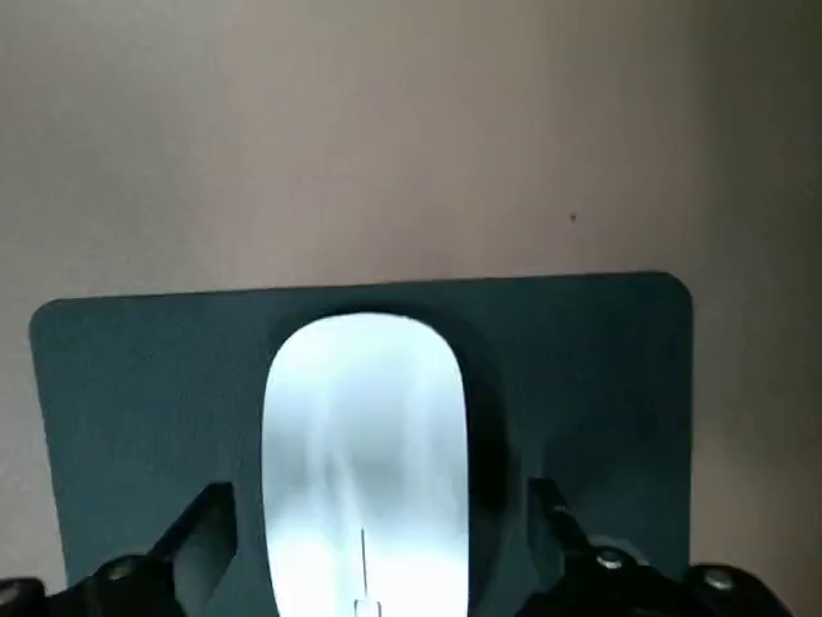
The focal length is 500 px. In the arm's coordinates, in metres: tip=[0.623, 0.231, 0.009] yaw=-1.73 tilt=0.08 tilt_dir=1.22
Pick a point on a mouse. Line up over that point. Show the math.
Mouse: pixel (364, 437)
Going straight down, the gripper lands at: (385, 485)
Gap right in the image ≈ -0.003 m
Gap up in the image ≈ 0.021 m
Image right, in the arm's axes = (cos(yaw), sin(yaw)) = (cos(-1.73), sin(-1.73)) = (-0.159, -0.987)
Image up, in the arm's axes = (-sin(yaw), cos(yaw)) = (0.987, -0.159)
Move = gap right × image right + gap up × image up = -0.003 × (-0.159, -0.987) + 0.021 × (0.987, -0.159) = (0.021, 0.000) m
Target = tip + move = (0.623, 0.231) + (0.021, 0.000) = (0.644, 0.231) m
Length of the move = √(0.021² + 0.000²) = 0.021 m
Lined up before the move (within 0.02 m)? 0.021 ≥ 0.02, so no
